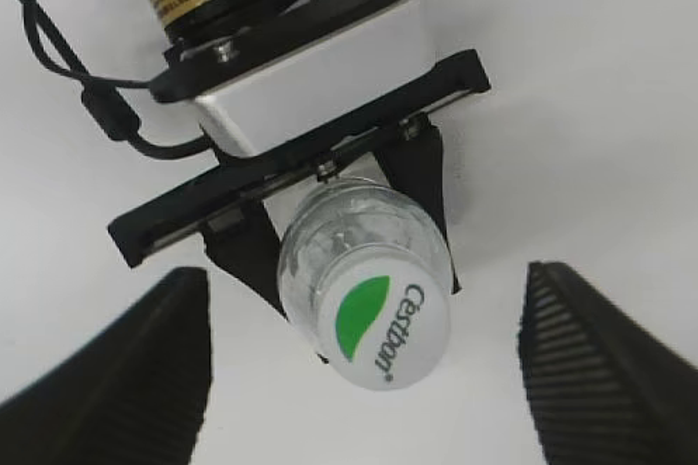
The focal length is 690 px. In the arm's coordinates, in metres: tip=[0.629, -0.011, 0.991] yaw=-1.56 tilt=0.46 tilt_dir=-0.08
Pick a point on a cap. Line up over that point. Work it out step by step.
Cap: pixel (386, 332)
Going straight down, the gripper lands at: (363, 289)
Error right in the image ≈ 0.005 m
Error up in the image ≈ -0.009 m
Image right, in the arm's axes = (cos(yaw), sin(yaw)) = (cos(-1.56), sin(-1.56)) = (0.011, -1.000)
Image up, in the arm's axes = (-sin(yaw), cos(yaw)) = (1.000, 0.011)
Move = error right × image right + error up × image up = 0.005 × (0.011, -1.000) + (-0.009) × (1.000, 0.011) = (-0.009, -0.005) m
New position = tip + move = (0.629, -0.011) + (-0.009, -0.005) = (0.620, -0.016) m
Distance to move = √((-0.009)² + (-0.005)²) = 0.010 m
Already lined up (within 0.02 m)? 0.010 < 0.02, so yes
